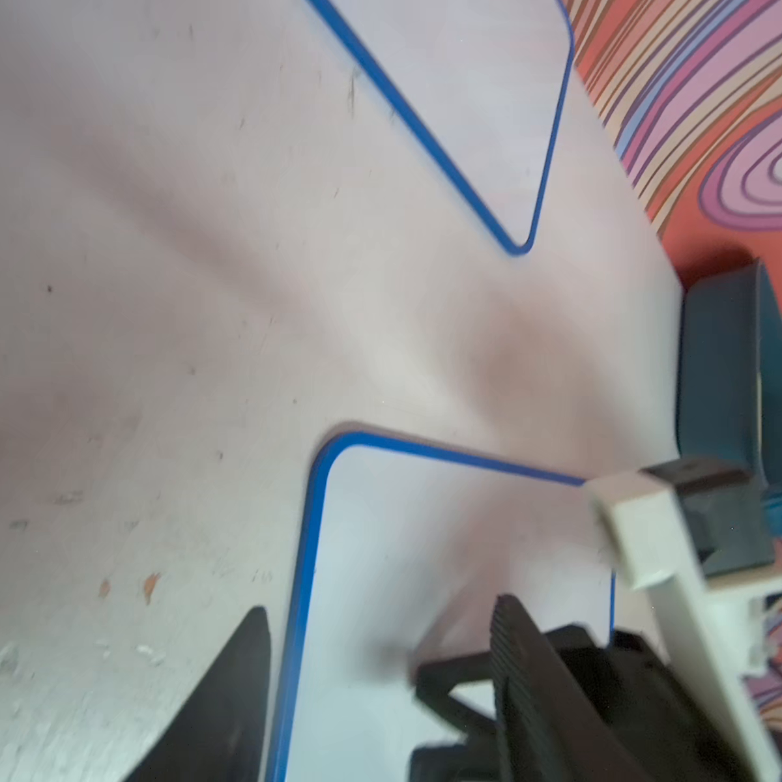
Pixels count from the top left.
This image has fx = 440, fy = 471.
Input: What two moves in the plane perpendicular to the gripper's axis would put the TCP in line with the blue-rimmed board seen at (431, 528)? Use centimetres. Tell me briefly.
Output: Go 3.2 centimetres to the right and 6.8 centimetres down.
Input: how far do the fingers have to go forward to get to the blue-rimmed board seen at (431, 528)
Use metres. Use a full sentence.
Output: Measured along the approach axis, the fingertips are short of the blue-rimmed board seen at (431, 528) by 0.100 metres.
